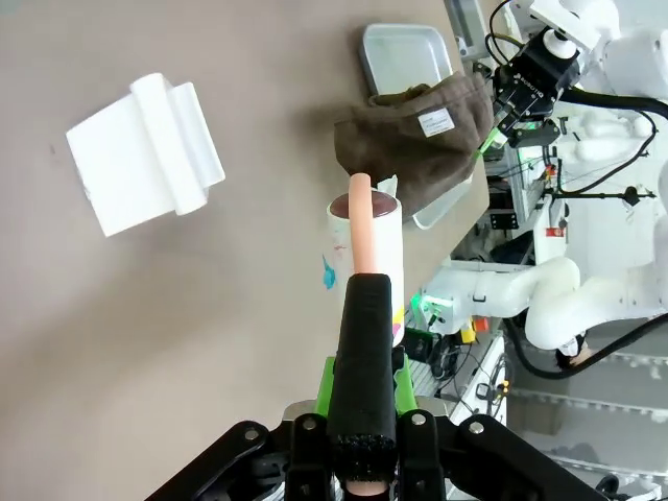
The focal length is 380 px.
I want to know how far pixel <259, 411> is from the camera. [metres] Roughly is fine. 0.44
Find the distance between pixel <64, 43> and the camera. [metres] Roughly is fine. 0.24
Ranking pixel <356, 406> and pixel <277, 167> by distance from the camera, which comes out farther? pixel <277, 167>
At what distance from the camera does pixel <301, 391> appear? [metres] Roughly is fine. 0.49
How much is the distance from pixel <356, 406> to pixel <259, 411>? [metres] Roughly is fine. 0.39
